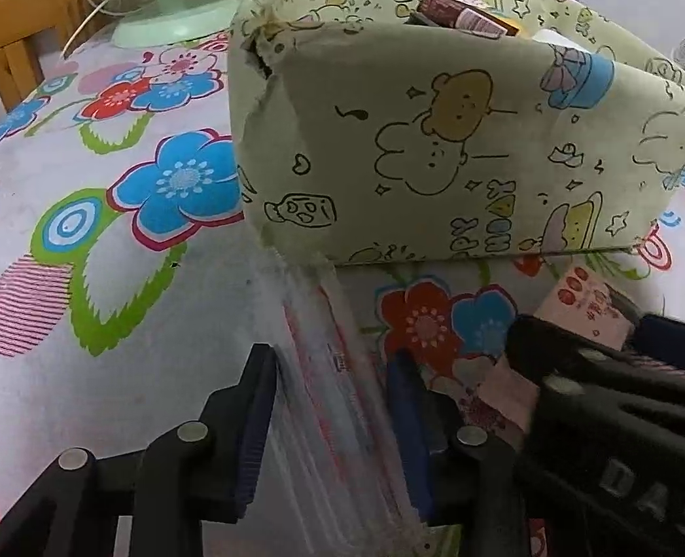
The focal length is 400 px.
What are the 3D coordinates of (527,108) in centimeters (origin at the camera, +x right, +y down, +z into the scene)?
(5.5, -4.9, 10.2)

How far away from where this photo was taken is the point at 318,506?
0.107 m

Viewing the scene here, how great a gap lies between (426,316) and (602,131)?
0.311 feet

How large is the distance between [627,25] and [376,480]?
33.18 inches

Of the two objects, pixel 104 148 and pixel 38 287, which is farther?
pixel 104 148

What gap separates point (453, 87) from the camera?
0.309 feet

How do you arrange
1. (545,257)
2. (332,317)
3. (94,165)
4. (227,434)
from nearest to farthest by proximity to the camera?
(227,434) < (332,317) < (545,257) < (94,165)

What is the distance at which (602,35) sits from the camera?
160mm

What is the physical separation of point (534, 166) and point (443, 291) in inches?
2.41

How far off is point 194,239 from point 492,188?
12.4cm

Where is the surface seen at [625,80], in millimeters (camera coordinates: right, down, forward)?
(91, -61, 94)

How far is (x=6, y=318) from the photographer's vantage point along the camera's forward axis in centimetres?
13.7

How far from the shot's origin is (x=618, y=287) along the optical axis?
16.2 centimetres

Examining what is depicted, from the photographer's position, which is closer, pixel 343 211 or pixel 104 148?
pixel 343 211

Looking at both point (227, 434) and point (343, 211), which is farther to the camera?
point (343, 211)

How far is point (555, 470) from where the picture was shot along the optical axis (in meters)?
0.057

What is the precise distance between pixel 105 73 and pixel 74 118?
0.285 ft

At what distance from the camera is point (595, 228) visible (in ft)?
0.510

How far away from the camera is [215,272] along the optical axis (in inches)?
6.27

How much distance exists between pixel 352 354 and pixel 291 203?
5.5cm

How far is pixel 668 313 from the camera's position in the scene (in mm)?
153

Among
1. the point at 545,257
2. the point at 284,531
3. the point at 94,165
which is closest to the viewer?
the point at 284,531

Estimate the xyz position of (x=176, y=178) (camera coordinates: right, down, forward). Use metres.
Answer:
(-0.088, -0.052, 0.195)
